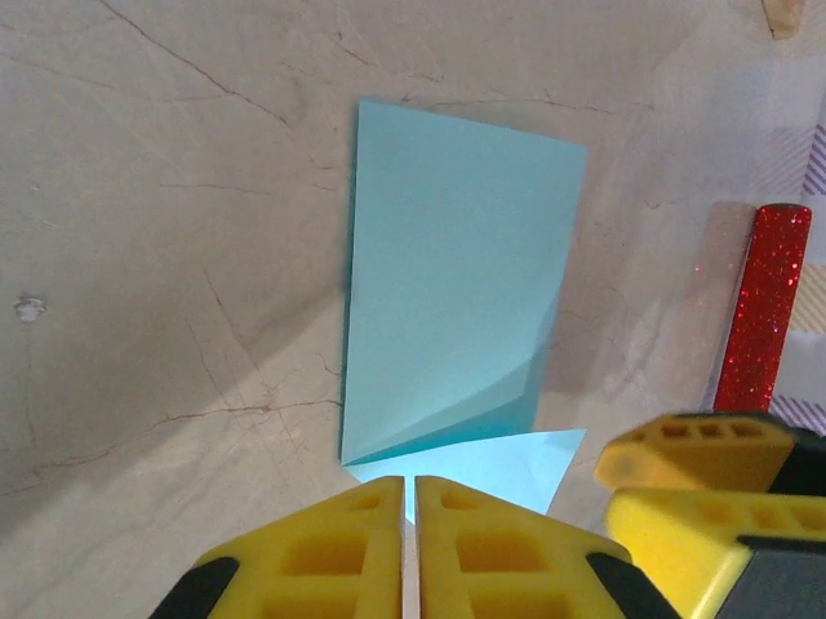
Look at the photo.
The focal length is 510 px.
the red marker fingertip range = 45 cm.
